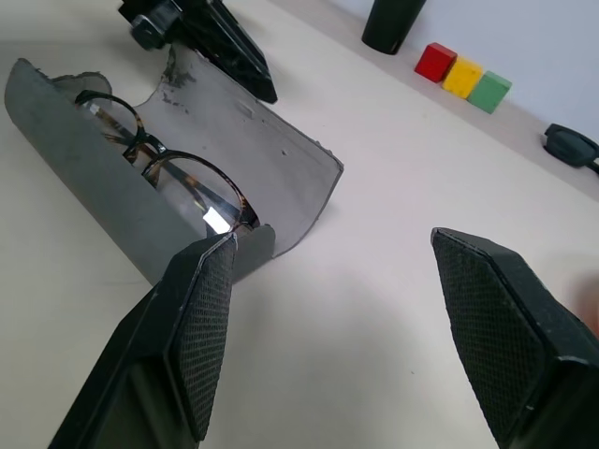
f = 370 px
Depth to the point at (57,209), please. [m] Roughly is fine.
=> Its depth is about 0.17 m.
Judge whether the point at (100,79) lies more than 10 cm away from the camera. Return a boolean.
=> true
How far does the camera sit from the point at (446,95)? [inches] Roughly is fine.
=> Approximately 19 in.
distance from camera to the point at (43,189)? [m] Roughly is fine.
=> Roughly 0.17 m.
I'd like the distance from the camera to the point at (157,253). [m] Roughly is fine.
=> Approximately 0.14 m.
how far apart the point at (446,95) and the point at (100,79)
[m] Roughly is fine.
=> Roughly 0.44 m.
